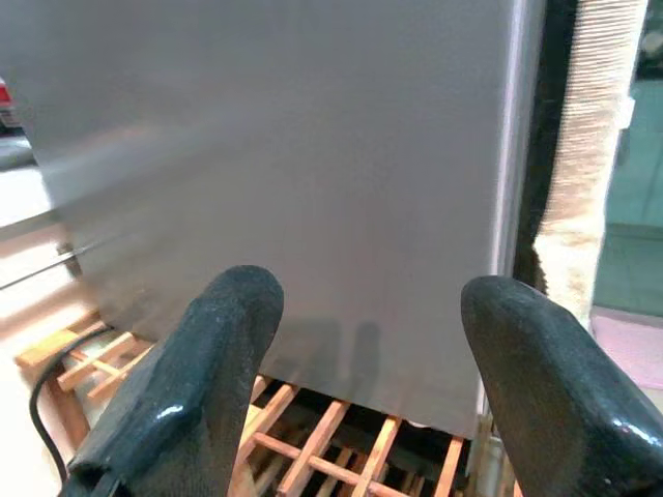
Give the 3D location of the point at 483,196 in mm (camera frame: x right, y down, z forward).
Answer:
(71, -25, 201)

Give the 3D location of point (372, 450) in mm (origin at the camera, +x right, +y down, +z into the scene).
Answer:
(27, 140, 293)

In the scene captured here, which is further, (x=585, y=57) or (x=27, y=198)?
(x=27, y=198)

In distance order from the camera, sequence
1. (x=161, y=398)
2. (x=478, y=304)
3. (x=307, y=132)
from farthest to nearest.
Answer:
(x=307, y=132) > (x=478, y=304) > (x=161, y=398)

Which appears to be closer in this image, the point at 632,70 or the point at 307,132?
the point at 632,70

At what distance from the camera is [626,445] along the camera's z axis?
0.054 m

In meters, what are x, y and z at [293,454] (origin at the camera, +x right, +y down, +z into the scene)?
(-0.028, 0.143, 0.295)

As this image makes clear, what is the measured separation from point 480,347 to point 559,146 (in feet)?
0.400

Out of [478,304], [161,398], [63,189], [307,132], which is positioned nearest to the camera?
[161,398]

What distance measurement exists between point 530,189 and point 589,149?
0.028 m

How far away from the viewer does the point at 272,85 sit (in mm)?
225

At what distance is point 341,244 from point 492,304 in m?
0.168

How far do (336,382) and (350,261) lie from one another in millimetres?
112

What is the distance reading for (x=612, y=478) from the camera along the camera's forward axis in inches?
2.16

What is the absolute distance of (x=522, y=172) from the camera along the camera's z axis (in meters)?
0.188

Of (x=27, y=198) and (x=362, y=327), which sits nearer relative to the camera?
(x=362, y=327)

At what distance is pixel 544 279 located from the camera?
20.1cm

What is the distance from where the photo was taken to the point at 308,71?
0.696 ft

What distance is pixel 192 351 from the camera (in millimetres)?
64

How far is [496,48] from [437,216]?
0.265ft

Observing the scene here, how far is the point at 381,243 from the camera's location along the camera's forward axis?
0.238 meters

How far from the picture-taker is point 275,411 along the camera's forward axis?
0.326 meters

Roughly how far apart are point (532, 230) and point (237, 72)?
0.174 metres
